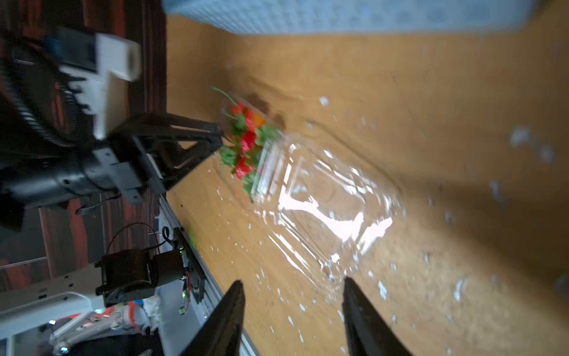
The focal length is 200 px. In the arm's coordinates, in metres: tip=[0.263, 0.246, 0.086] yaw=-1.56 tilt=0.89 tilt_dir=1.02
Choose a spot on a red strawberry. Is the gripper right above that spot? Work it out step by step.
Red strawberry: pixel (247, 140)
Spot straight below the gripper: (364, 247)
Error right in the image ≈ -0.121 m
Error up in the image ≈ 0.083 m
Image right, in the arm's axes = (cos(yaw), sin(yaw)) = (cos(-1.56), sin(-1.56)) = (0.011, -1.000)
Image up, in the arm's axes = (-sin(yaw), cos(yaw)) = (1.000, 0.011)
Move = error right · image right + error up · image up = -0.121 · (0.011, -1.000) + 0.083 · (1.000, 0.011) = (0.082, 0.122) m
New position = tip + move = (0.263, 0.246) + (0.082, 0.122) = (0.345, 0.368) m
Length of the move = √(0.082² + 0.122²) = 0.147 m
Lined up (within 0.02 m)? 0.147 ≥ 0.02, so no
